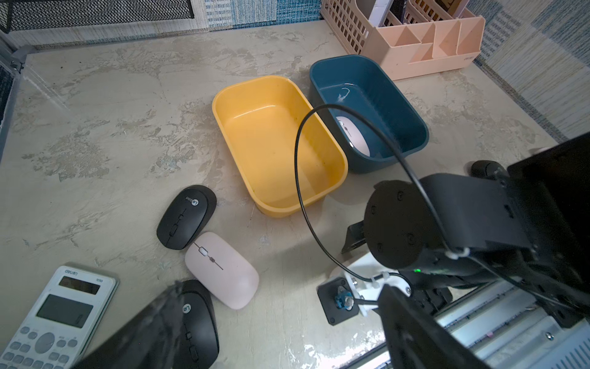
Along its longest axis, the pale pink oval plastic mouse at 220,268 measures eleven centimetres.
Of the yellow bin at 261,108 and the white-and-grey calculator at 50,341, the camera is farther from the yellow bin.
